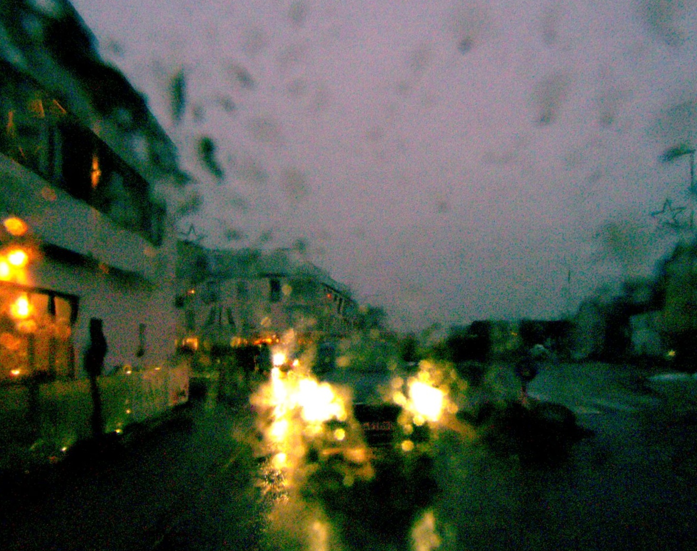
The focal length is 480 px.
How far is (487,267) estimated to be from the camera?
8.03 m

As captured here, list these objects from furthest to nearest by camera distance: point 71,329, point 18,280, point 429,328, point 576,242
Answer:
point 429,328 > point 71,329 > point 18,280 > point 576,242

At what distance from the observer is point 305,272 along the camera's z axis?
53.3 metres

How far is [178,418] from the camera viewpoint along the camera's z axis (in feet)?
30.4

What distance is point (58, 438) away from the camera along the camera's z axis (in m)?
5.61

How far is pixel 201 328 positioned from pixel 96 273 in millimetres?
44897

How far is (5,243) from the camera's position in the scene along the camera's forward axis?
25.7 feet

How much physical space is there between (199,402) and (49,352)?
4256 millimetres

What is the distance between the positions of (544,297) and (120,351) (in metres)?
10.2

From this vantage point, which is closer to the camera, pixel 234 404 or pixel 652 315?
pixel 234 404

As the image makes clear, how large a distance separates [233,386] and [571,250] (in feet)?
36.7

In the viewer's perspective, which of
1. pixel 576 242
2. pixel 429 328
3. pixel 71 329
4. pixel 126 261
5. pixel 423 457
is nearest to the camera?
pixel 423 457

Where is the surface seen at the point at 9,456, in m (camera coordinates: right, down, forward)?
(-3.32, 1.77, 4.45)

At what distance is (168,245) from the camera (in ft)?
53.9

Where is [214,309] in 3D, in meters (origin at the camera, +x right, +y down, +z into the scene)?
(-15.26, 3.99, 54.42)

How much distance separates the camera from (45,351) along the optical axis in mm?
10423

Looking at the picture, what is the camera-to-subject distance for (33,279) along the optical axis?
28.7 feet

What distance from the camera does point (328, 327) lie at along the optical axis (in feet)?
202

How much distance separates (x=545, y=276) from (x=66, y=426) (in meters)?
7.12

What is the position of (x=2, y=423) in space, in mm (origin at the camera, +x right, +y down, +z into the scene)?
(-3344, 1432, 4447)

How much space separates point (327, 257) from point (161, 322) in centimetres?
6338

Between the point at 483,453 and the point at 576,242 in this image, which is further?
the point at 576,242
